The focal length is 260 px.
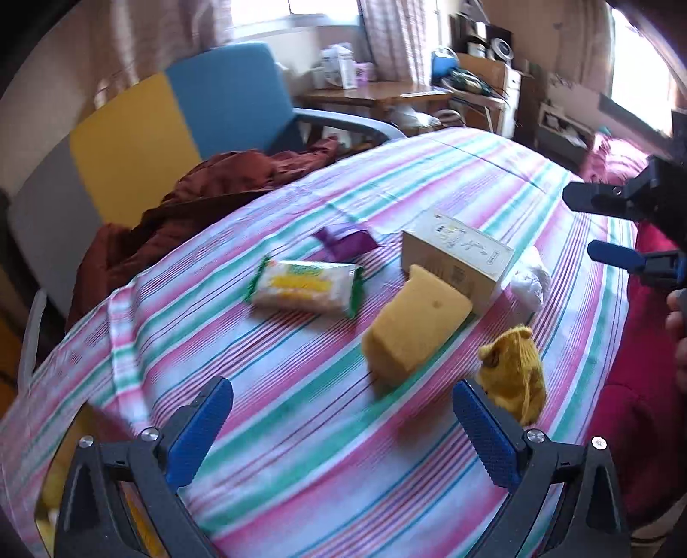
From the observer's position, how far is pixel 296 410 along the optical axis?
0.188m

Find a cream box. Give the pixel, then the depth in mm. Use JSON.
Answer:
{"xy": [460, 256], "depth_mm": 201}

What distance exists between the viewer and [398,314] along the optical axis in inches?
6.73

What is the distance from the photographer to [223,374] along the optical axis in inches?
8.31

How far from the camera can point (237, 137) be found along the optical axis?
69.5 cm

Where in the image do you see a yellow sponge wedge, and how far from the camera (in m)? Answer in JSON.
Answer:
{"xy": [414, 329], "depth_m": 0.166}

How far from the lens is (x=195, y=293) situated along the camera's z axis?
0.903ft

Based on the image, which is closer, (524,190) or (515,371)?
(515,371)

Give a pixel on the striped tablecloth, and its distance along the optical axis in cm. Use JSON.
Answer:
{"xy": [266, 434], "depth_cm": 17.8}

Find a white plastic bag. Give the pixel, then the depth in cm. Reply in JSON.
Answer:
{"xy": [530, 279], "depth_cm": 19.9}

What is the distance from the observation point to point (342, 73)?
2.724 ft

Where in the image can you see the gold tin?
[65,477]

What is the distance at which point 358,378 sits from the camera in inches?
7.87

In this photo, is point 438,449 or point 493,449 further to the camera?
point 438,449

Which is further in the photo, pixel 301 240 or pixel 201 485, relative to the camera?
pixel 301 240

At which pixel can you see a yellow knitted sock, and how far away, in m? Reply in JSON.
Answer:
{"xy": [515, 371], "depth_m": 0.125}

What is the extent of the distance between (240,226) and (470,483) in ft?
1.268

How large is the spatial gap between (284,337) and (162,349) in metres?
0.142

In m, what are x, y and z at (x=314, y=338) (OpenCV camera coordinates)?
(-0.023, 0.033, 0.226)

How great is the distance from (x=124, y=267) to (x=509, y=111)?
2.442 meters

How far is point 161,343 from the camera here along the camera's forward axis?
236 mm

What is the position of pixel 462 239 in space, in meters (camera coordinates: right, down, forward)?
(0.107, -0.055, 0.213)

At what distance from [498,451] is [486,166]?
498 millimetres
